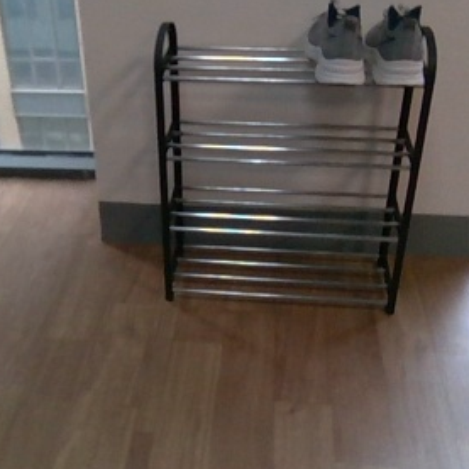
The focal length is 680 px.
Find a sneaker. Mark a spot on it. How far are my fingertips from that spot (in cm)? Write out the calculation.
Where the fingertips would meet: at (246, 393), depth ≈ 10.0 cm
Sneaker: at (393, 39), depth ≈ 114.5 cm
Forward = object depth - fingertip depth = 114.5 - 10.0 = 104.5 cm
Right of the fingertips ≈ 33.3 cm
Down from the fingertips ≈ -36.7 cm
Total distance = √(forward² + right² + down²) = √(104.5² + 33.3² + (-36.7)²) = 115.7 cm
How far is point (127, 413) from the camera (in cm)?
111.7
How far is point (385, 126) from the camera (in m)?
1.389
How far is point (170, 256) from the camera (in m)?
1.400
